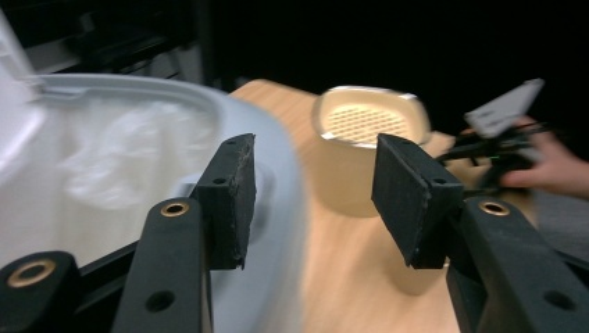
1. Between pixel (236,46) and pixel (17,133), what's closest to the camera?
pixel (17,133)
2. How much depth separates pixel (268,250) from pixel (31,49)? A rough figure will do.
approx. 1531 mm
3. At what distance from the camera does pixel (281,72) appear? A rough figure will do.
approx. 1308 mm
